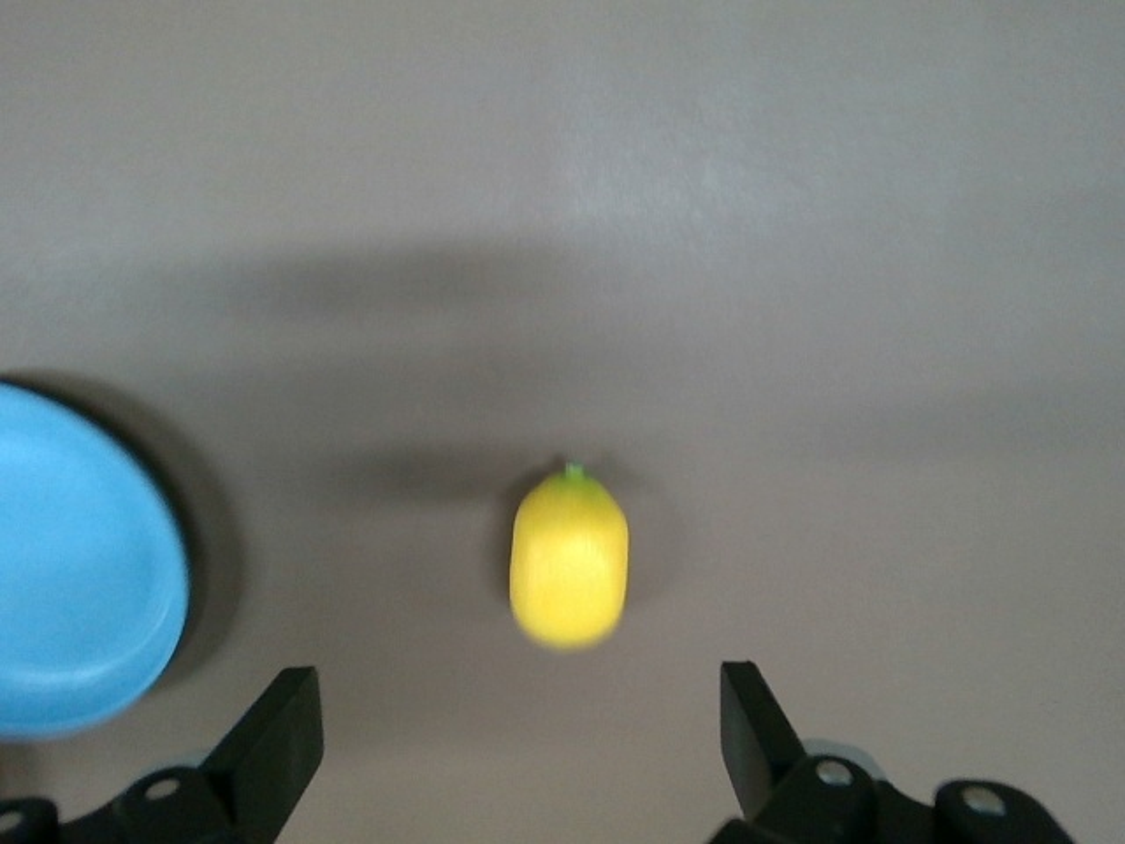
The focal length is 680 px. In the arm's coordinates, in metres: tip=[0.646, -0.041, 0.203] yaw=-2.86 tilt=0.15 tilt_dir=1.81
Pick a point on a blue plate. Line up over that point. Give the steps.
Blue plate: pixel (71, 581)
Where the gripper would land: (543, 438)
Error right in the picture ≈ -0.262 m
Error up in the picture ≈ -0.075 m
Picture right, in the arm's axes = (cos(yaw), sin(yaw)) = (cos(-2.86), sin(-2.86)) = (-0.961, -0.278)
Picture up, in the arm's axes = (-sin(yaw), cos(yaw)) = (0.278, -0.961)
Move = error right × picture right + error up × picture up = -0.262 × (-0.961, -0.278) + (-0.075) × (0.278, -0.961) = (0.231, 0.145) m
Goal = tip + move = (0.646, -0.041) + (0.231, 0.145) = (0.877, 0.104) m
Distance to move = √(0.231² + 0.145²) = 0.273 m
Lined up to begin with (within 0.02 m)? 0.273 ≥ 0.02, so no
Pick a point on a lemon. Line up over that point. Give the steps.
Lemon: pixel (568, 558)
Where the gripper would land: (543, 438)
Error right in the picture ≈ 0.012 m
Error up in the picture ≈ -0.041 m
Picture right, in the arm's axes = (cos(yaw), sin(yaw)) = (cos(-2.86), sin(-2.86)) = (-0.961, -0.278)
Picture up, in the arm's axes = (-sin(yaw), cos(yaw)) = (0.278, -0.961)
Move = error right × picture right + error up × picture up = 0.012 × (-0.961, -0.278) + (-0.041) × (0.278, -0.961) = (-0.023, 0.036) m
Goal = tip + move = (0.646, -0.041) + (-0.023, 0.036) = (0.623, -0.005) m
Distance to move = √((-0.023)² + 0.036²) = 0.043 m
Lined up to begin with (within 0.02 m)? 0.043 ≥ 0.02, so no
